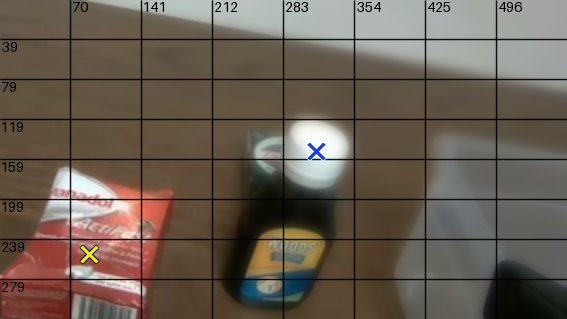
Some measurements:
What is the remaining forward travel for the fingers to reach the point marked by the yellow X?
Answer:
12.7 cm
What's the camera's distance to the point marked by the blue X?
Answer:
24.4 cm
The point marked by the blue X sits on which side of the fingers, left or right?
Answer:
right
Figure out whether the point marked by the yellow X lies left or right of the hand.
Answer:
left
